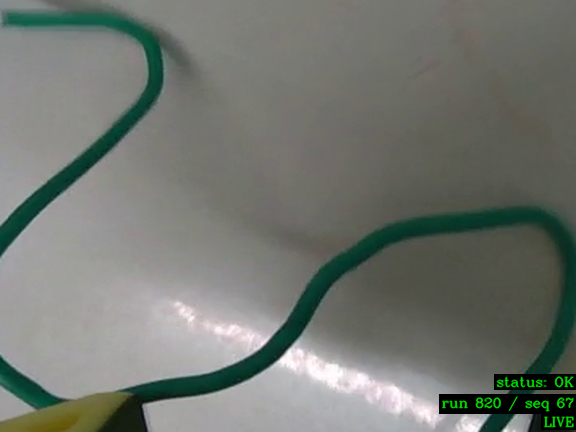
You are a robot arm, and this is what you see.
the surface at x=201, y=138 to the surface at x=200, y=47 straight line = 1.7 centimeters
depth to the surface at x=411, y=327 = 11.7 centimeters
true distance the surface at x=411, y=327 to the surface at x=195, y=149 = 5.4 centimeters
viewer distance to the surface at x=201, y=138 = 12.6 centimeters
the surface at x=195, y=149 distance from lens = 12.7 centimeters
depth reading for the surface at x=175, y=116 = 12.7 centimeters
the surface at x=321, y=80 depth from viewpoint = 11.5 centimeters
